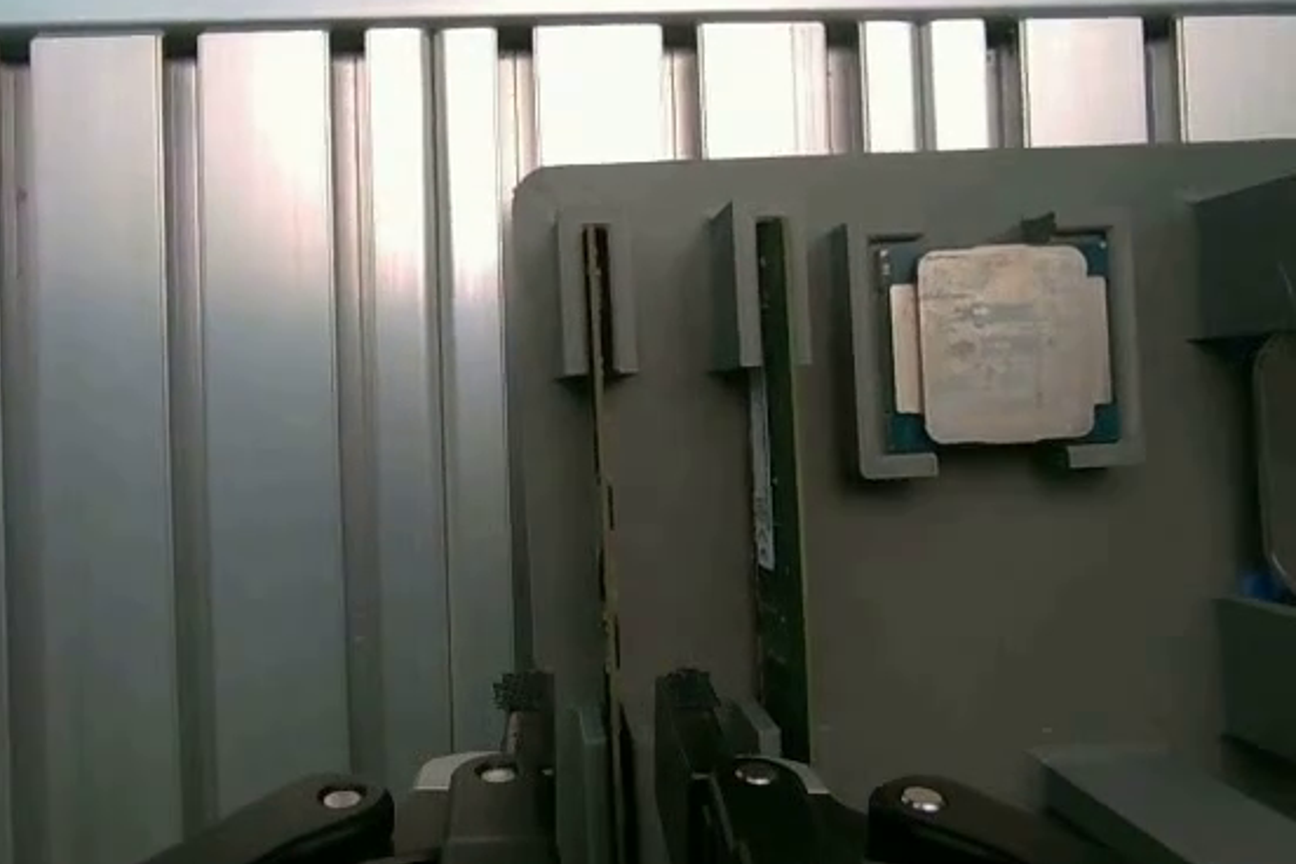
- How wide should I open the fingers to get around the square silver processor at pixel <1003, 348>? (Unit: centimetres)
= 4.8
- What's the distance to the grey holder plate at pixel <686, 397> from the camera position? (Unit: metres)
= 0.214
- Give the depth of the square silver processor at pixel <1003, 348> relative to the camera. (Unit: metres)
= 0.202
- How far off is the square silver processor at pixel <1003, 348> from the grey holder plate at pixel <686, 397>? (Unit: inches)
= 2.7
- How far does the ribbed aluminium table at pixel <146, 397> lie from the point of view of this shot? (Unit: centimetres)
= 21.8
